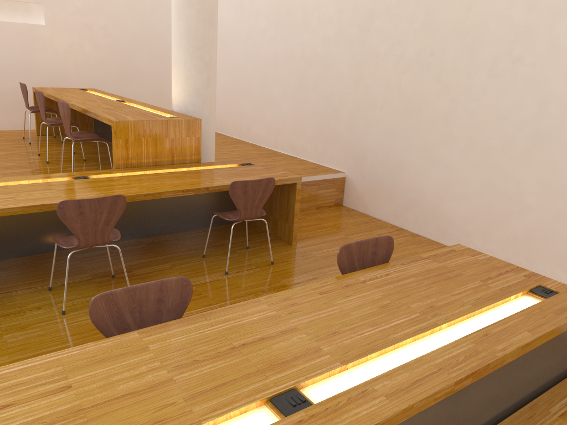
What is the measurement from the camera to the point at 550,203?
3681 millimetres

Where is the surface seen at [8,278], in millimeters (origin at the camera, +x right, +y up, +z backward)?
(-1845, -440, -3296)

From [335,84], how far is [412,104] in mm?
1088

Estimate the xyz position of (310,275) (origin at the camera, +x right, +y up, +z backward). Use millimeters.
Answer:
(200, -468, -3654)

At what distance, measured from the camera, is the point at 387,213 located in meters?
5.01

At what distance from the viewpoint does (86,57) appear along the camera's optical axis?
22.8ft

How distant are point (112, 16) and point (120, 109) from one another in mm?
3195

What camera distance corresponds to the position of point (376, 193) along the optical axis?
511 centimetres

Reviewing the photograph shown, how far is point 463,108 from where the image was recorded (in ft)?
13.7

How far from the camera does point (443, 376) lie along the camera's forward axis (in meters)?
1.53

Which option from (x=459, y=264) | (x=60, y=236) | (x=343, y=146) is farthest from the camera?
(x=343, y=146)

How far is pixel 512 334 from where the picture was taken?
1810 mm

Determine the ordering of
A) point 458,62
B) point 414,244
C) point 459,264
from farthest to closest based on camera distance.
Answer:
point 414,244 → point 458,62 → point 459,264

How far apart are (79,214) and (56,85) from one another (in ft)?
15.8

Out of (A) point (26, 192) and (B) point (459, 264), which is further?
(A) point (26, 192)

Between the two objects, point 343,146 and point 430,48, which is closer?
point 430,48

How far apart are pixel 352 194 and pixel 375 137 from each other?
2.33 feet

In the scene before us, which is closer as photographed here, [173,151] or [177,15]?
[173,151]

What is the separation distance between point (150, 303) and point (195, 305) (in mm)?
1292

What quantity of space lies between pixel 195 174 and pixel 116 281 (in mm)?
1059

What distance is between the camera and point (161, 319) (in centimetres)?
187

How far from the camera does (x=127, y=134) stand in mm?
3898

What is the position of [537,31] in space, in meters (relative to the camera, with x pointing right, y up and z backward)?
(1.87, 1.33, -3.60)
